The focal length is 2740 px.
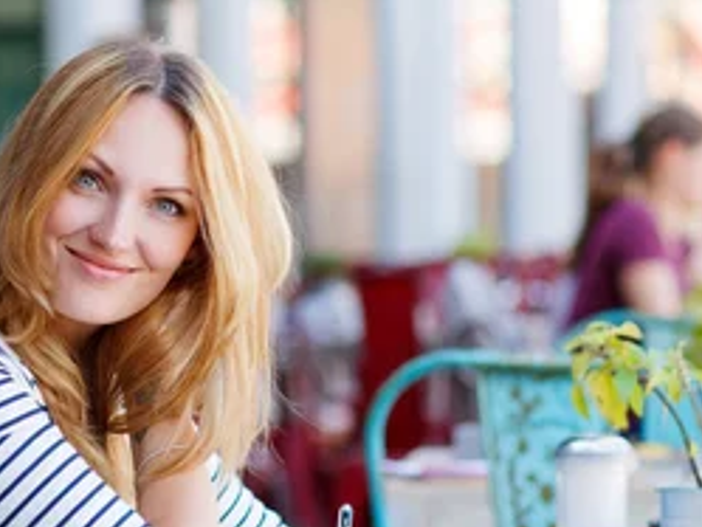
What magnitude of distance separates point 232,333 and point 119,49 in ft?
0.97

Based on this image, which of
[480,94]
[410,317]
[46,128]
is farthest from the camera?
[480,94]

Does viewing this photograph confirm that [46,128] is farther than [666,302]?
No

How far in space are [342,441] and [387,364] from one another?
815 mm

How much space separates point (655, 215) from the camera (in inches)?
259

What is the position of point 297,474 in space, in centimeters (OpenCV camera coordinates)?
(-16, 62, 798)

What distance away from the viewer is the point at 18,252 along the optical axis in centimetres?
253

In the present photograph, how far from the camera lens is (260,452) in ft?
10.5

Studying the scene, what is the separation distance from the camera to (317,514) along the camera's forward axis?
8109 mm

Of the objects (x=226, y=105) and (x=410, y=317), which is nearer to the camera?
(x=226, y=105)

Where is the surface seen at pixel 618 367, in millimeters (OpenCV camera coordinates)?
(290, 113, 2974)

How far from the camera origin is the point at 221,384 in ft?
8.77

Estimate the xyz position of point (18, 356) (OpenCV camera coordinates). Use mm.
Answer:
(-308, 86, 2522)

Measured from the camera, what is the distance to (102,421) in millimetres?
2633

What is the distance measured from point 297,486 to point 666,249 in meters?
1.86

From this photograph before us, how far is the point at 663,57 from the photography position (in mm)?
34453

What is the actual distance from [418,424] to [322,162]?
10.8 metres

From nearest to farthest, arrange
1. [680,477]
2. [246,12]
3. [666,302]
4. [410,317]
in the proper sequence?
[680,477]
[666,302]
[410,317]
[246,12]

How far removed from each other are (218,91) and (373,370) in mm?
5856

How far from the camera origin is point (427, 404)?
28.0 feet

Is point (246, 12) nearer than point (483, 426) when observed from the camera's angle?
No

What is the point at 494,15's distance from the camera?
118 ft

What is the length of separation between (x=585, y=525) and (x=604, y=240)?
10.5 feet
